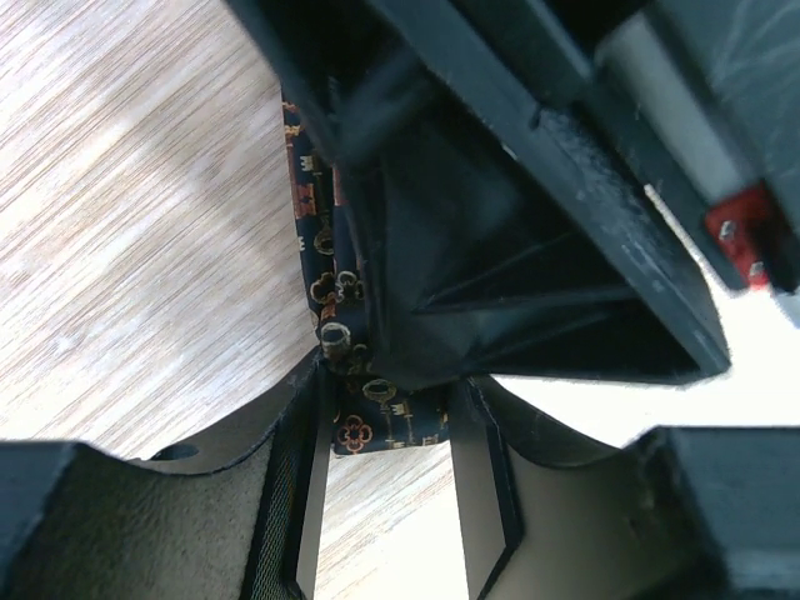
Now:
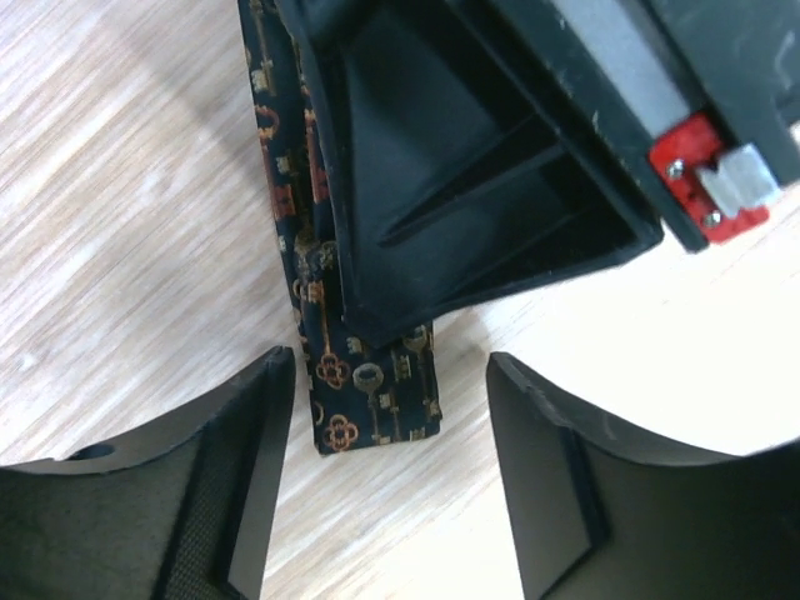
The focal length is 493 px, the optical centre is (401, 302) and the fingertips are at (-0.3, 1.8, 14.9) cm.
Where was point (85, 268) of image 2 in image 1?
[128, 252]
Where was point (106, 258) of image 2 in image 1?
[150, 243]
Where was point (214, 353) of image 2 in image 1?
[251, 344]
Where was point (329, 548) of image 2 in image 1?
[356, 542]
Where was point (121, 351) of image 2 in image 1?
[160, 338]
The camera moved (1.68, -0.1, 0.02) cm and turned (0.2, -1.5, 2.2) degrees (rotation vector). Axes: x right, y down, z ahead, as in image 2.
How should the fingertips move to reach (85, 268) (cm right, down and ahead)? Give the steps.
Same point in image 1: (128, 252)
Lens distortion: small
Without the rotation = (128, 252) rotated by (-0.2, 1.5, -2.2) degrees = (143, 265)
Parallax in x = 143 − 85 = 58 px
Pixels from centre = 143 − 401 = -258 px
Depth = (focal length × move right − pixels from centre × move ahead) ÷ parallax = (493 × 1.68 − (-258) × 0.02) ÷ 58 = (828.24 − (-5.16)) ÷ 58 = 833.4 ÷ 58 = 14.4 cm
Right of the camera ≈ -9.4 cm
Down from the camera ≈ -1.0 cm
Offset = (right, down, depth) − fingertips = (-9.4, -1.0, 14.4) − (-0.3, 1.8, 14.9) = (-9.1, -2.8, -0.5) cm
Would closing now pinch that exact spot? no
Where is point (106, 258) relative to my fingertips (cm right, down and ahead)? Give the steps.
Same point in image 1: (150, 243)
Lens distortion: small
Without the rotation = (150, 243) rotated by (-0.2, 1.5, -2.2) degrees = (164, 255)
Parallax in x = 164 − 106 = 58 px
Pixels from centre = 164 − 401 = -237 px
Depth = (focal length × move right − pixels from centre × move ahead) ÷ parallax = (493 × 1.68 − (-237) × 0.02) ÷ 58 = (828.24 − (-4.74)) ÷ 58 = 832.98 ÷ 58 = 14.4 cm
Right of the camera = (x − centre x) × depth ÷ focal length = (106 − 401) × 14.4 ÷ 493 = -8.6 cm
Down from the camera = (y − centre y) × depth ÷ focal length = (258 − 302) × 14.4 ÷ 493 = -1.3 cm
Offset = (right, down, depth) − fingertips = (-8.6, -1.3, 14.4) − (-0.3, 1.8, 14.9) = (-8.3, -3.1, -0.5) cm
Would closing now pinch that exact spot? no
